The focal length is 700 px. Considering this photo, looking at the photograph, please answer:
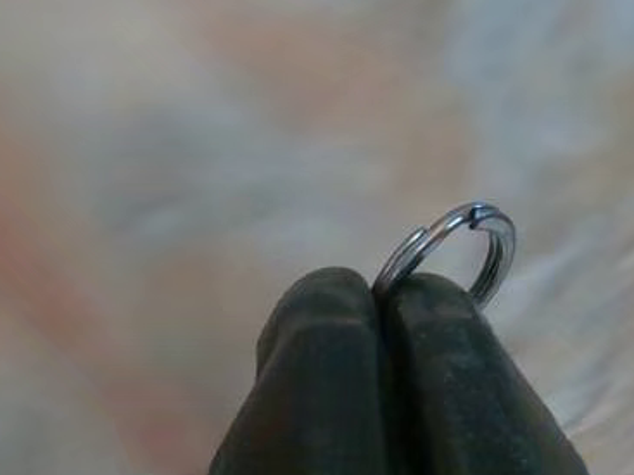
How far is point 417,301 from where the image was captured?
81 millimetres

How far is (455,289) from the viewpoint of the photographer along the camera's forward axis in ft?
0.282

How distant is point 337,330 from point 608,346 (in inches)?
6.59

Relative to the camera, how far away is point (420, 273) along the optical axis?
9.1 centimetres

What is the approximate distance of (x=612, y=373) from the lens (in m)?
0.221

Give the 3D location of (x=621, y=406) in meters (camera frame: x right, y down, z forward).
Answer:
(0.106, 0.059, 0.237)

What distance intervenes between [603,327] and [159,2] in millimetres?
152

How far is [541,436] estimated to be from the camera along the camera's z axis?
0.199 feet

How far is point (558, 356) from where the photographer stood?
8.14 inches

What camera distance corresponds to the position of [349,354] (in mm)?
67

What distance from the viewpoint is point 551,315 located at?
193 millimetres

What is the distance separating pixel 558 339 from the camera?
20.1 cm

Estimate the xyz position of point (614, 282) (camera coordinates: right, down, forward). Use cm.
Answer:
(8.3, 1.3, 19.2)

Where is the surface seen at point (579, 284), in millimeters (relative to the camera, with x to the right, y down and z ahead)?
(72, 13, 188)
